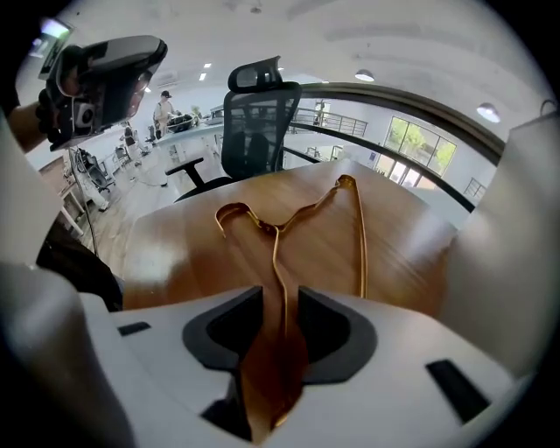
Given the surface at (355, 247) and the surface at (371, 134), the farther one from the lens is the surface at (371, 134).
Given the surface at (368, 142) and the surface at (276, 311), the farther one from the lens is the surface at (368, 142).
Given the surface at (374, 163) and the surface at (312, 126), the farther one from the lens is the surface at (374, 163).
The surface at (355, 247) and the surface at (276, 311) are 119 mm apart.
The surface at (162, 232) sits 156 mm from the camera.
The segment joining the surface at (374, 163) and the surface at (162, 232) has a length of 8521 mm.
